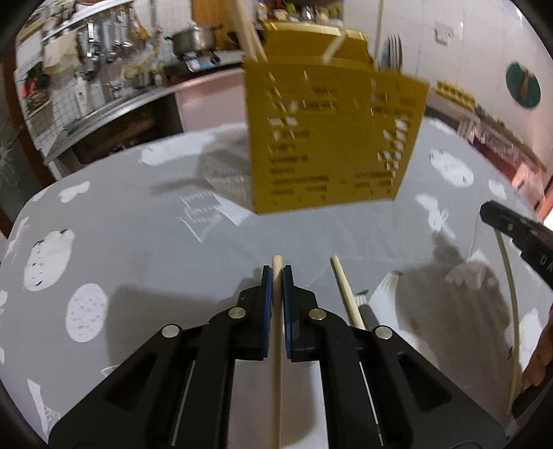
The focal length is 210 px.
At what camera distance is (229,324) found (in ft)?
0.23

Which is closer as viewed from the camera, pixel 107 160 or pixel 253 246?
pixel 253 246

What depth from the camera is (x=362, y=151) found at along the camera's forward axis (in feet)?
0.53

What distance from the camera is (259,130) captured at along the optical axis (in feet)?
0.45

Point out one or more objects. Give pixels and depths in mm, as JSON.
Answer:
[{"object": "chopstick", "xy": [277, 273], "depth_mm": 122}]

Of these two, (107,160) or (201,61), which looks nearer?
(107,160)

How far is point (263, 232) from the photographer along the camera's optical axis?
0.589ft

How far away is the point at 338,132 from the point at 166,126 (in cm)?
101.4

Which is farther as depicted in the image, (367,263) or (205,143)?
(205,143)

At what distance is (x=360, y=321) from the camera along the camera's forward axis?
0.397 ft

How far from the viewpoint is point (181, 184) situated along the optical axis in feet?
0.72

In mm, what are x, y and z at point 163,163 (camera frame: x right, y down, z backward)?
(-149, -74, -249)

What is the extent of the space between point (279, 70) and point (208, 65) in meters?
0.98

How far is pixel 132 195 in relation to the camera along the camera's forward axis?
21.1cm

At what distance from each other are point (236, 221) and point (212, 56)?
1042mm

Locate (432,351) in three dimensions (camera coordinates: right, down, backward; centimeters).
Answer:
(11.4, 9.6, -10.2)

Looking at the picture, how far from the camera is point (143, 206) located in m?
0.20

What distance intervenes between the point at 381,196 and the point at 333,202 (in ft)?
0.19
